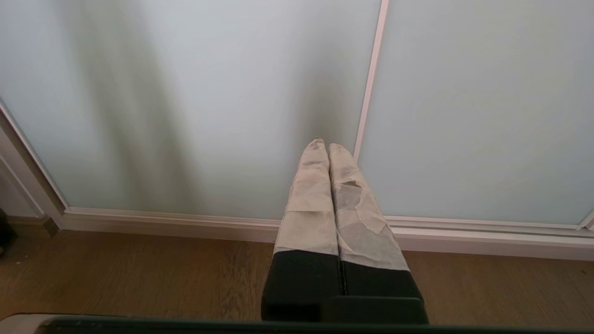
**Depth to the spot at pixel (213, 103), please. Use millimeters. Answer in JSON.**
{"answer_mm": 617}

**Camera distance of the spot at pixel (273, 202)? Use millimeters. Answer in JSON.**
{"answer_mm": 802}

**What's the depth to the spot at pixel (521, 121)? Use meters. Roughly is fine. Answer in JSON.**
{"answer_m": 0.60}

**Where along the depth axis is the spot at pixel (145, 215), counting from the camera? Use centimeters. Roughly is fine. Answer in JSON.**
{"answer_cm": 86}

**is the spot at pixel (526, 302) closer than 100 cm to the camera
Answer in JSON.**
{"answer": true}

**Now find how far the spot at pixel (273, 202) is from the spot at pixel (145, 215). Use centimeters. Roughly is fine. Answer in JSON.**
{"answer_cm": 38}

